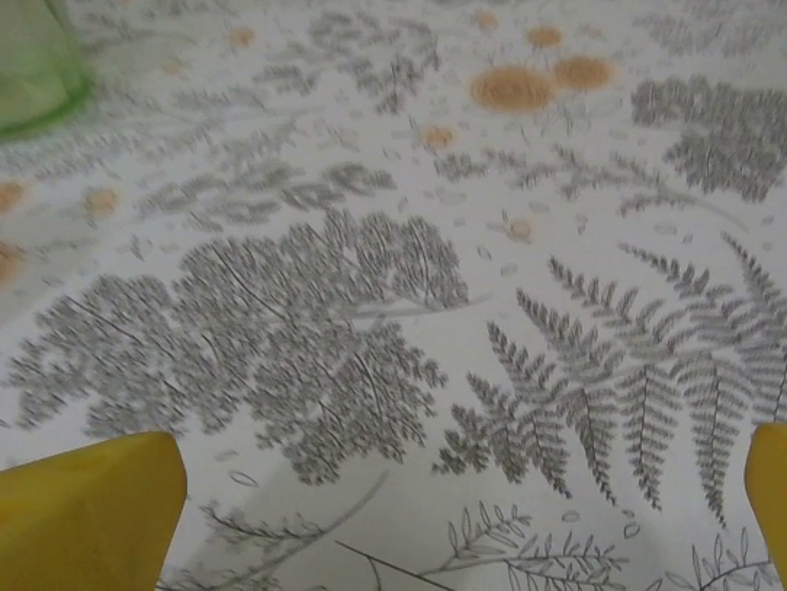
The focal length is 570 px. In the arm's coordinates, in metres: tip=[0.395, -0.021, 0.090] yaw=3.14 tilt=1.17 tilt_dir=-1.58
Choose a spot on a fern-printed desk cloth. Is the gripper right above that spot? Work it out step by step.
Fern-printed desk cloth: at (462, 243)
Where the gripper would land: (463, 568)
Offset right in the picture: about 0.002 m
Offset up in the picture: about 0.113 m
Picture right, in the arm's axes = (cos(yaw), sin(yaw)) = (cos(3.14), sin(3.14)) = (-1.000, 0.002)
Picture up, in the arm's axes = (-sin(yaw), cos(yaw)) = (-0.002, -1.000)
Move = offset right * picture right + offset up * picture up = 0.002 * (-1.000, 0.002) + 0.113 * (-0.002, -1.000) = (-0.002, -0.113) m
New position = tip + move = (0.395, -0.021) + (-0.002, -0.113) = (0.393, -0.134) m
Distance to move = sqrt((-0.002)^2 + (-0.113)^2) = 0.113 m
Lined up (within 0.02 m)? 0.113 >= 0.02, so no
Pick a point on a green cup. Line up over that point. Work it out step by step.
Green cup: at (39, 79)
Where the gripper would land: (463, 568)
Offset right in the picture: about -0.182 m
Offset up in the picture: about 0.185 m
Picture right, in the arm's axes = (cos(yaw), sin(yaw)) = (cos(3.14), sin(3.14)) = (-1.000, 0.002)
Picture up, in the arm's axes = (-sin(yaw), cos(yaw)) = (-0.002, -1.000)
Move = offset right * picture right + offset up * picture up = -0.182 * (-1.000, 0.002) + 0.185 * (-0.002, -1.000) = (0.182, -0.185) m
New position = tip + move = (0.395, -0.021) + (0.182, -0.185) = (0.577, -0.206) m
Distance to move = sqrt(0.182^2 + (-0.185)^2) = 0.260 m
Lined up already (within 0.02 m)? 0.260 >= 0.02, so no
